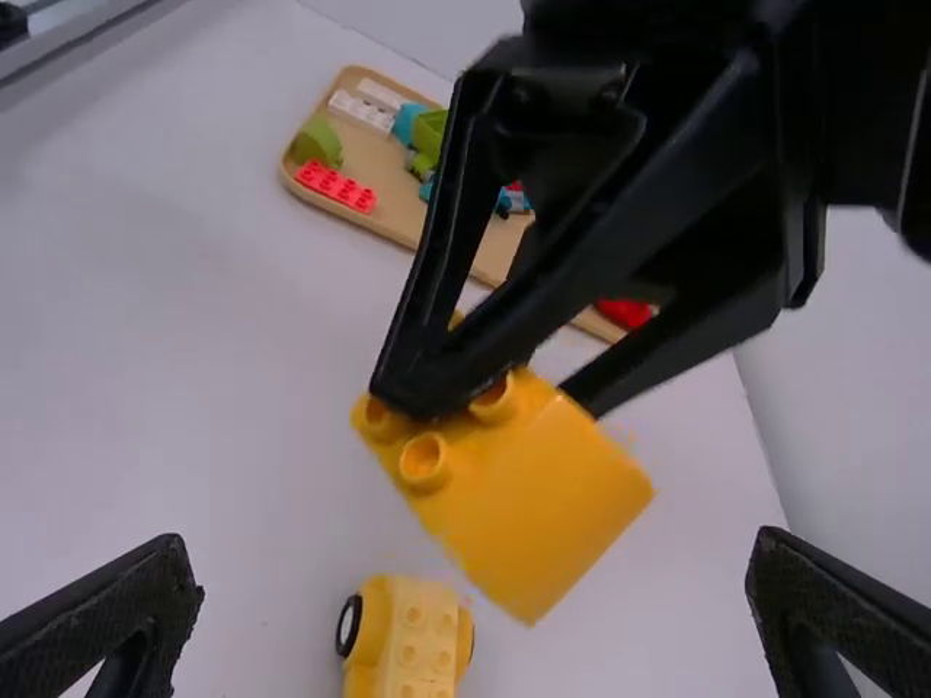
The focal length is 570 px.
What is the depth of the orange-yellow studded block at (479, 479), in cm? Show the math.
True size ≈ 3.1 cm
Edges: (429, 530), (565, 394)
Size in pixels = √((565 - 429)² + (530 - 394)²) = 192 px
Distance = focal length × true size / size in pixels = 570 × 3.1 / 192 = 9.2 cm
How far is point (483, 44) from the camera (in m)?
0.702
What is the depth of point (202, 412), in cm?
30.9
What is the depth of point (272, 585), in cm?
27.0
